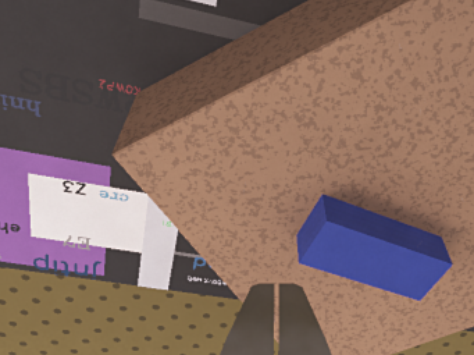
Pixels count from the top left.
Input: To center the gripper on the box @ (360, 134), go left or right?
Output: right
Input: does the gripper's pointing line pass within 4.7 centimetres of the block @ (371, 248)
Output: no
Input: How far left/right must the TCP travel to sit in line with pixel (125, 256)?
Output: 9.7 centimetres to the left
